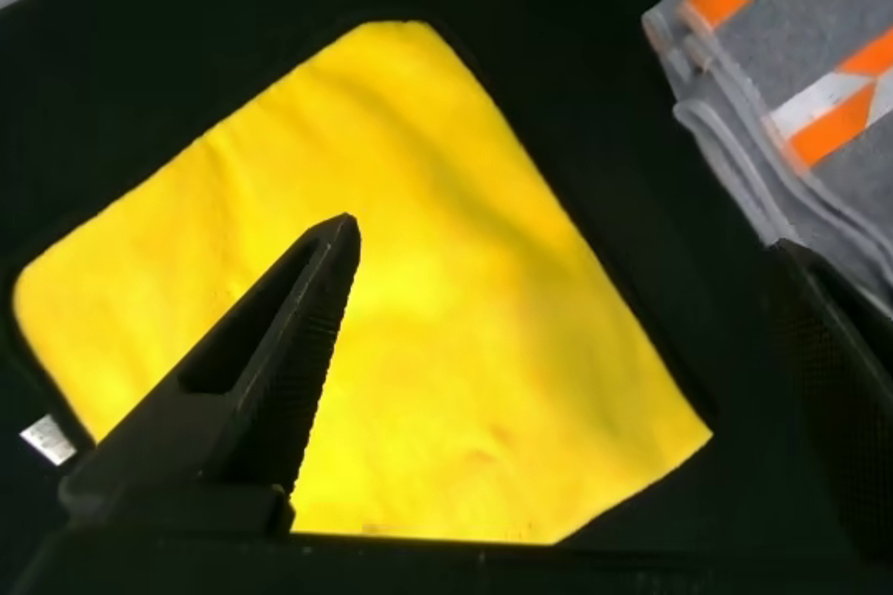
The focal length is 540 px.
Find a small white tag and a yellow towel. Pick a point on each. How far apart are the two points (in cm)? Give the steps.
Small white tag: pixel (42, 435), depth ≈ 27.1 cm
Yellow towel: pixel (505, 418), depth ≈ 27.1 cm
Offset across the image ≈ 23.8 cm
Depth offset = 27.1 - 27.1 = 0.0 cm
Straight-line distance = √(offset across the image² + depth offset²) = √(23.8² + 0.0²) = 23.8 cm
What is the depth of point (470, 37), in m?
0.273
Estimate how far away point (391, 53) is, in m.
0.269
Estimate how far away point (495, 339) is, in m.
0.268
